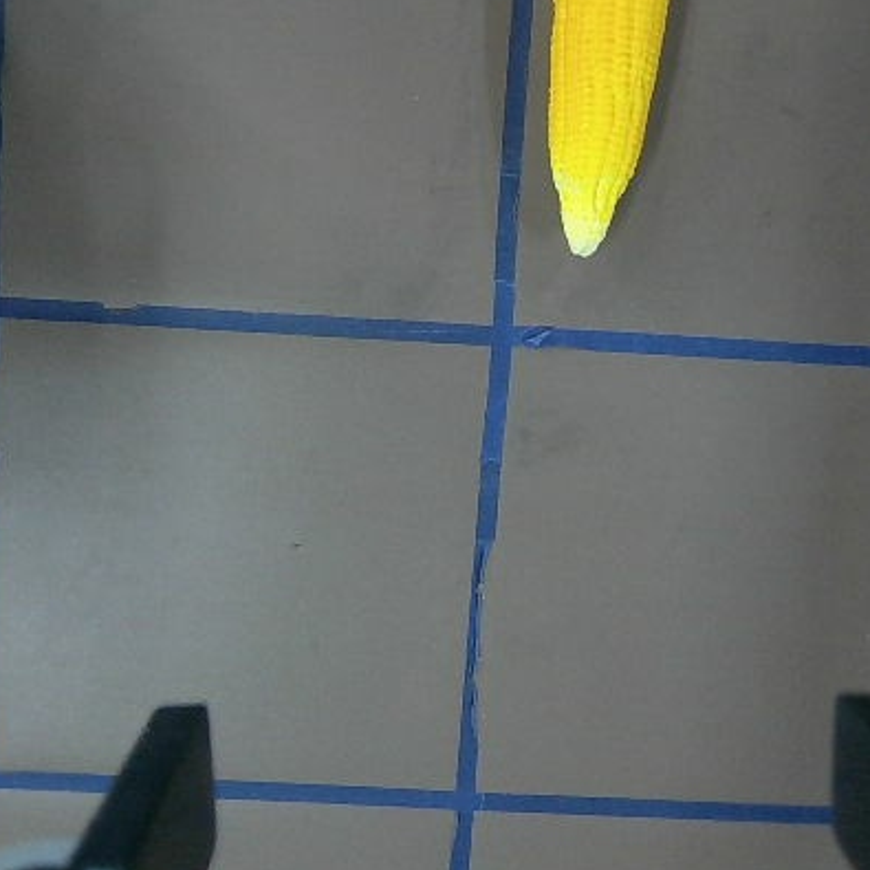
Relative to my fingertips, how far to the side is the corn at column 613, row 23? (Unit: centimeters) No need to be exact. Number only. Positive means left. -6
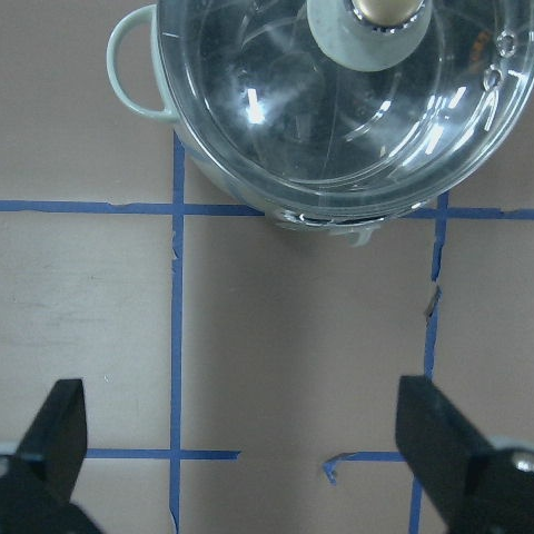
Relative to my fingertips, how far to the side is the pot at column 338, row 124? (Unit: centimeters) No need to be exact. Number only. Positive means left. -9
